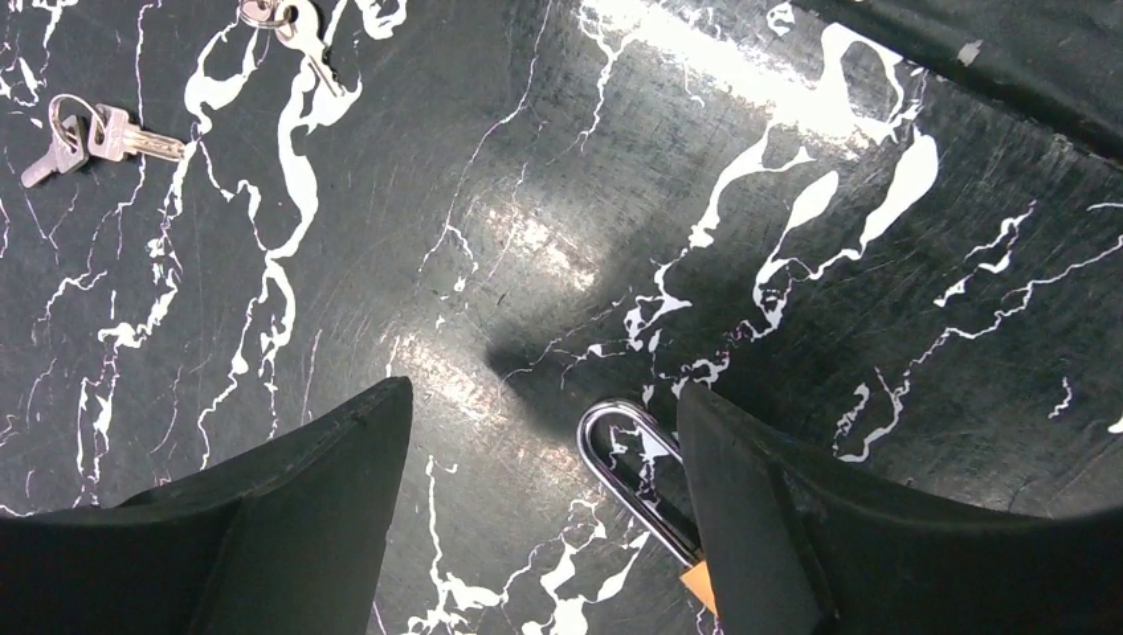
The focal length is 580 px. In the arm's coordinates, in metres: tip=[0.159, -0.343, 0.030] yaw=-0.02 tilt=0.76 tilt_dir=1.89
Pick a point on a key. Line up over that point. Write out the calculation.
Key: pixel (64, 158)
Spot straight below the gripper: (558, 377)
Offset right in the image ≈ -0.192 m
Offset up in the image ≈ 0.067 m
Image right, in the arm's axes = (cos(yaw), sin(yaw)) = (cos(-0.02), sin(-0.02)) = (1.000, -0.020)
Image up, in the arm's axes = (-sin(yaw), cos(yaw)) = (0.020, 1.000)
Move = offset right × image right + offset up × image up = -0.192 × (1.000, -0.020) + 0.067 × (0.020, 1.000) = (-0.191, 0.071) m
New position = tip + move = (0.159, -0.343) + (-0.191, 0.071) = (-0.032, -0.272) m
Distance to move = √((-0.191)² + 0.071²) = 0.204 m
Already lined up (within 0.02 m)? 0.204 ≥ 0.02, so no
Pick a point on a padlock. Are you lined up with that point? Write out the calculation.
Padlock: pixel (687, 554)
Spot straight below the gripper: (558, 377)
Offset right in the image ≈ 0.039 m
Offset up in the image ≈ -0.047 m
Image right, in the arm's axes = (cos(yaw), sin(yaw)) = (cos(-0.02), sin(-0.02)) = (1.000, -0.020)
Image up, in the arm's axes = (-sin(yaw), cos(yaw)) = (0.020, 1.000)
Move = offset right × image right + offset up × image up = 0.039 × (1.000, -0.020) + (-0.047) × (0.020, 1.000) = (0.038, -0.048) m
New position = tip + move = (0.159, -0.343) + (0.038, -0.048) = (0.197, -0.391) m
Distance to move = √(0.038² + (-0.048)²) = 0.061 m
Lined up (within 0.02 m)? 0.061 ≥ 0.02, so no
